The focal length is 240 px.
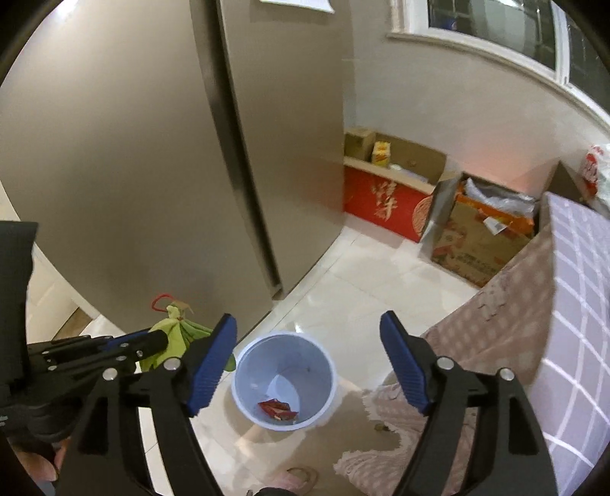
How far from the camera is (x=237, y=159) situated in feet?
1.581

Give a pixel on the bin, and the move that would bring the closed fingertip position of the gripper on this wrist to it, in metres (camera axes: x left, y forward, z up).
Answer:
[248,366], offset (0.150, 0.411, -0.250)

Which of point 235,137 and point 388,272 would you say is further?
point 388,272

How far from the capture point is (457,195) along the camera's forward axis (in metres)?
0.722

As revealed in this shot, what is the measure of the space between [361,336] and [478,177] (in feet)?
2.484

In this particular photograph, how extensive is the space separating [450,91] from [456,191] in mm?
425

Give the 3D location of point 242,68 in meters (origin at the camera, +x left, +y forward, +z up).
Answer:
(0.124, 0.332, 0.358)

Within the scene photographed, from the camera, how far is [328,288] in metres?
0.918

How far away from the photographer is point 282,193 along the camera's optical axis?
2.029ft

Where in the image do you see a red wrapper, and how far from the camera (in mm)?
(277, 408), 567 mm

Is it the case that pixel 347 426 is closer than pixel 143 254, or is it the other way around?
pixel 143 254

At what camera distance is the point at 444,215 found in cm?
103.0

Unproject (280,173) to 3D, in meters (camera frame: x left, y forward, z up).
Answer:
(0.068, 0.575, 0.209)

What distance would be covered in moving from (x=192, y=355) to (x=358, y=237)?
1050 mm

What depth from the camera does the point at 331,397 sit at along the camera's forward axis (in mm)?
431

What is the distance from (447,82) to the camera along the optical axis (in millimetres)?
613

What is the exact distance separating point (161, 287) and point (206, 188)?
23.1cm

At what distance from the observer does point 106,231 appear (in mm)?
284

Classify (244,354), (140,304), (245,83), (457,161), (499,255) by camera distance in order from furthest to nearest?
(457,161) > (499,255) > (244,354) > (140,304) > (245,83)
